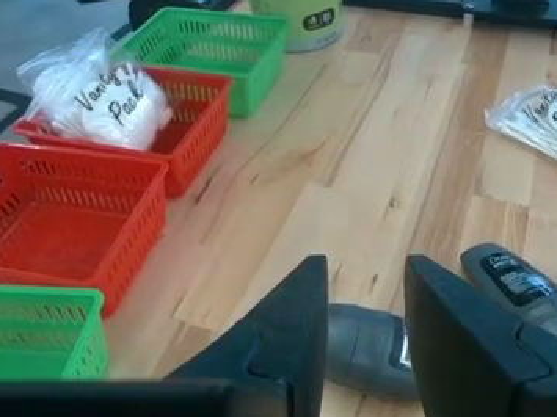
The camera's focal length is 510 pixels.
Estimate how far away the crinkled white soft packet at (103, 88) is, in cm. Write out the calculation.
Actual size: about 8.7 cm
Endpoints: (56, 134), (131, 63)
Size in the image = sqrt((131 - 56)^2 + (134 - 63)^2) = 103 px
Distance = focal length * actual size / size in the image = 510 * 8.7 / 103 = 43.1 cm
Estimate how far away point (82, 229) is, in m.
0.400
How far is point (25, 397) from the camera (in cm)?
3.4
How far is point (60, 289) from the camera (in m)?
0.293
